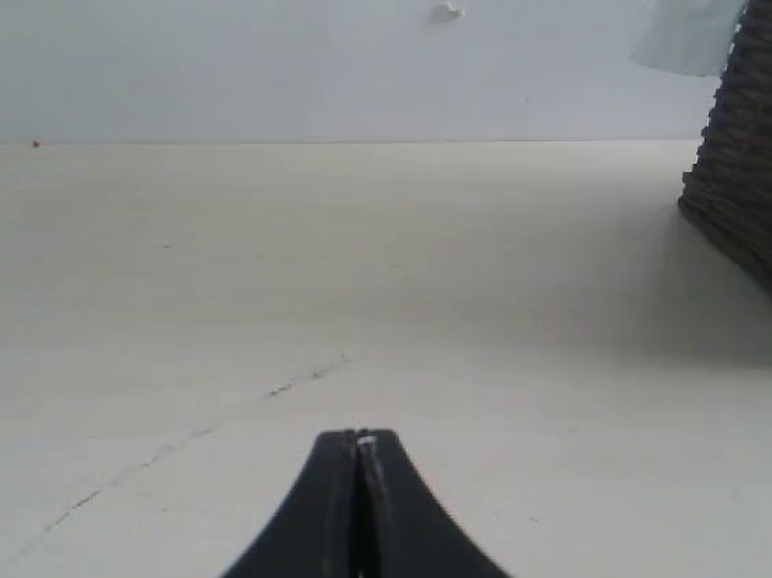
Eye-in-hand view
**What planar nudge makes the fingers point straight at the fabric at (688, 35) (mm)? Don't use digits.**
Right by one hundred seventy-six millimetres, up by seventy-six millimetres.

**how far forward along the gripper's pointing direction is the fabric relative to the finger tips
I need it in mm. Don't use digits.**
Two hundred eighty-three millimetres.

